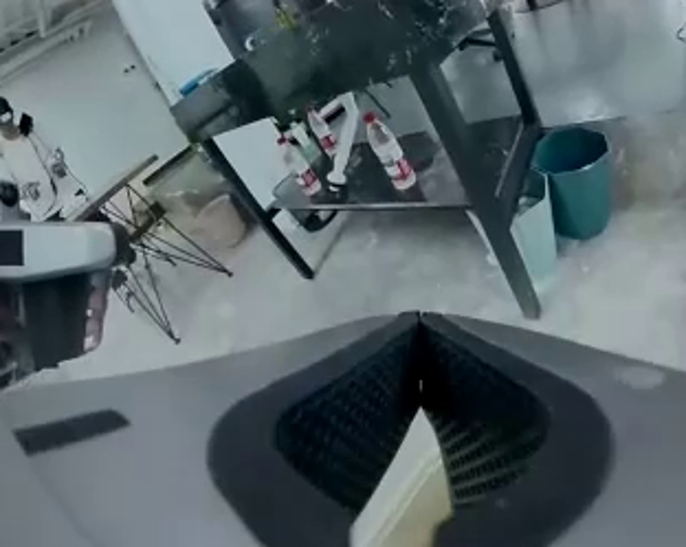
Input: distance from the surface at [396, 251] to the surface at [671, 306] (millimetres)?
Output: ~945 millimetres
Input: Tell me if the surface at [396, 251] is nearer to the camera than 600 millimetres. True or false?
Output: false
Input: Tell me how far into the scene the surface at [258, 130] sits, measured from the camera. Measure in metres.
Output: ~1.650 metres
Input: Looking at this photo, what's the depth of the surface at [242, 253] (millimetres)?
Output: ~2056 millimetres
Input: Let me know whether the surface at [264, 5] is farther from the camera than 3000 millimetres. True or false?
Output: false
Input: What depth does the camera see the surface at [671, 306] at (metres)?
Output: ~0.594 metres
